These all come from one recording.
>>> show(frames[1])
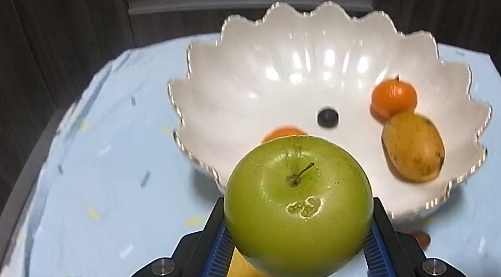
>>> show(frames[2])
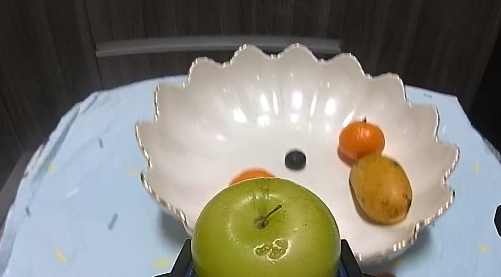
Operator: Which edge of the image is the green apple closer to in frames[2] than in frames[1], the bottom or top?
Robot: bottom
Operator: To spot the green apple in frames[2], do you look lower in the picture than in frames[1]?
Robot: yes
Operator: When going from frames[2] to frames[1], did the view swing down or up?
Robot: down
